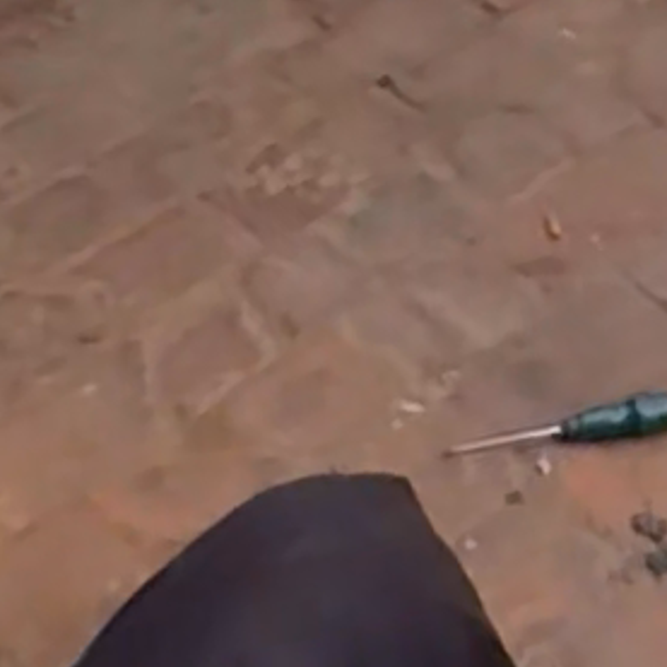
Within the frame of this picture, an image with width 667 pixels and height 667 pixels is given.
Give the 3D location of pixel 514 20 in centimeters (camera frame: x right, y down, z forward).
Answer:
(19.4, -33.6, 147.6)

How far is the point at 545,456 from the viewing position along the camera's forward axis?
1.104m

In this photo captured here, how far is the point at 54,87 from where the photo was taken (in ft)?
4.868

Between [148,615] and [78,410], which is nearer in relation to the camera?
[148,615]

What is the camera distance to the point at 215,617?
1.482 ft

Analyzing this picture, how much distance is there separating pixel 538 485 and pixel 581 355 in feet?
0.428

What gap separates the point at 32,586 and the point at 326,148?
21.17 inches

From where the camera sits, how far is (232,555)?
47.3 centimetres

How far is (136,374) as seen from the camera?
1.204 meters

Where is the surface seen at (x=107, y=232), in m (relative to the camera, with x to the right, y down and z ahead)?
(-0.218, -0.097, 1.340)

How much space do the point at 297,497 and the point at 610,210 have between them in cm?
83.9

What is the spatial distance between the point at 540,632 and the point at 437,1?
0.779 meters

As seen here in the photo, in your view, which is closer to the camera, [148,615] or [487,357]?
[148,615]

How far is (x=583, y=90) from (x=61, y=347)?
0.587m

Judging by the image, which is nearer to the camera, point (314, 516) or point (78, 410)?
point (314, 516)

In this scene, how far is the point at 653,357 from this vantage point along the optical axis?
113.0 centimetres

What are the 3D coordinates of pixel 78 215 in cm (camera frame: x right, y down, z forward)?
(-25.0, -11.6, 136.6)

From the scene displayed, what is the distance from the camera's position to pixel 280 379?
1.196 meters

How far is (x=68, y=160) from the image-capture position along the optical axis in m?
1.409

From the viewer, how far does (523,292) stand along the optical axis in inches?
47.92

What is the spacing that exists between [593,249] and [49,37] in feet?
2.246
